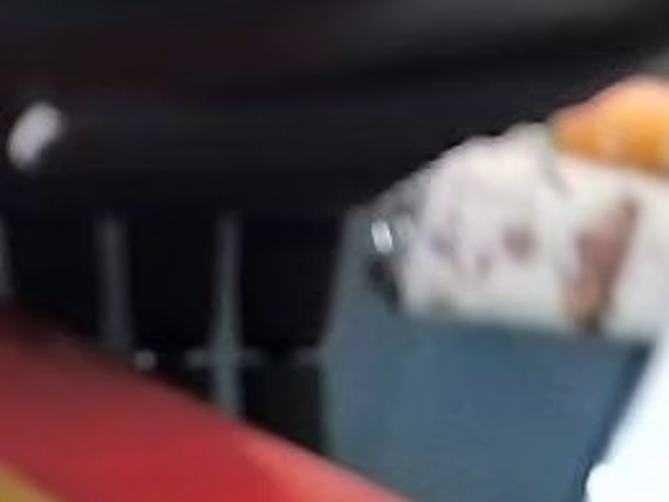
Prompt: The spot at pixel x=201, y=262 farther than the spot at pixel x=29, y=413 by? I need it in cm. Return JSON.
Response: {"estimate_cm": 2.1}

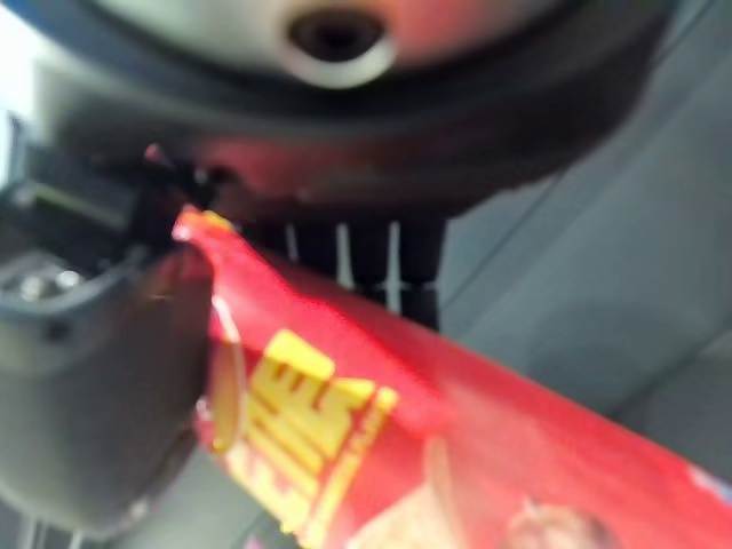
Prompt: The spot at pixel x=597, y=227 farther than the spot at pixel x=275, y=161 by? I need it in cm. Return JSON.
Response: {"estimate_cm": 28.0}

